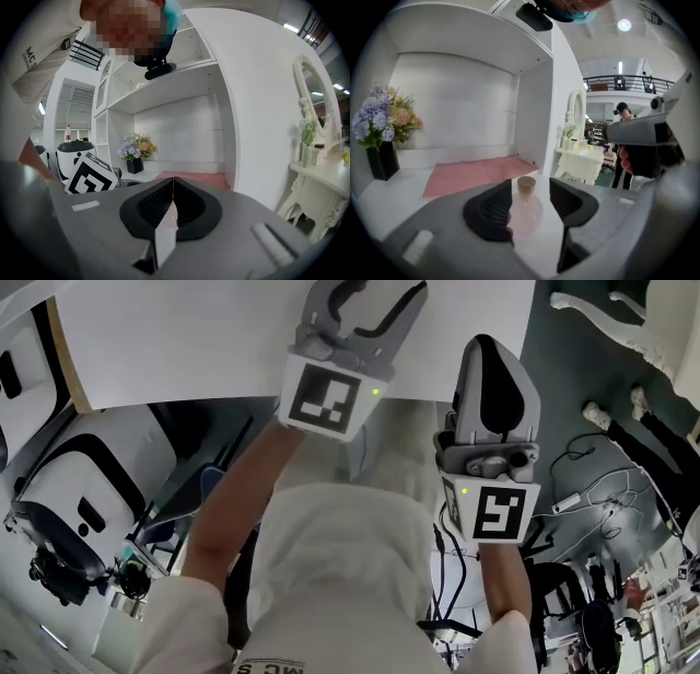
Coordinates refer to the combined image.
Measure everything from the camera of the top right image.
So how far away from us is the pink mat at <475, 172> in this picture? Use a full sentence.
The pink mat at <475, 172> is at a depth of 298 mm.
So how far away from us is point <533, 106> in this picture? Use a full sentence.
Point <533, 106> is at a depth of 450 mm.
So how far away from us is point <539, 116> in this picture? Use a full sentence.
Point <539, 116> is at a depth of 431 mm.
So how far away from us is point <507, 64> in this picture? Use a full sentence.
Point <507, 64> is at a depth of 367 mm.
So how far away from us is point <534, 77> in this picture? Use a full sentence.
Point <534, 77> is at a depth of 422 mm.
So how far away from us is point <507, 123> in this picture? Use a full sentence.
Point <507, 123> is at a depth of 513 mm.
